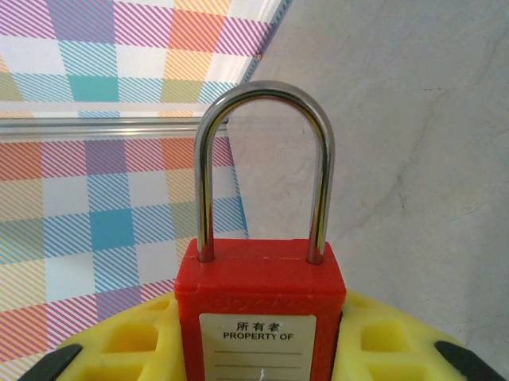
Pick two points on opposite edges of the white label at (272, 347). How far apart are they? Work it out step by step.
Physical size ≈ 2.6 cm
Endpoints: (203, 347), (312, 347)
Apparent size = 312 - 203 = 109 px
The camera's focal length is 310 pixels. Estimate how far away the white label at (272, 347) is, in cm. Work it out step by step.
Distance from the camera = focal length × physical size / apparent size = 310 × 2.6 / 109 = 7.4 cm
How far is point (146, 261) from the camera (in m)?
0.692
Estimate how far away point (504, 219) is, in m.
0.236
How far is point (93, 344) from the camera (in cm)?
6.3
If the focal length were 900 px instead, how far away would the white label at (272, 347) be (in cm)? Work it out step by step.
Distance from the camera = focal length × physical size / apparent size = 900 × 2.6 / 109 = 21.5 cm
